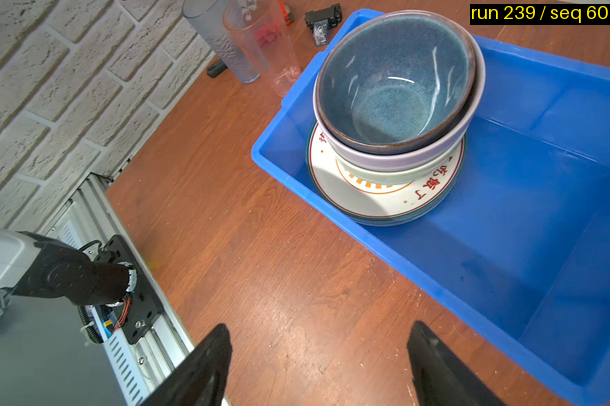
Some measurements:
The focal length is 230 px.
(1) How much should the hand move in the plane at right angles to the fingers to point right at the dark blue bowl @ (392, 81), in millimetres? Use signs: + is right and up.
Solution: [+87, +83]
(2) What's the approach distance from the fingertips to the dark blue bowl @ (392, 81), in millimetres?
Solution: 233
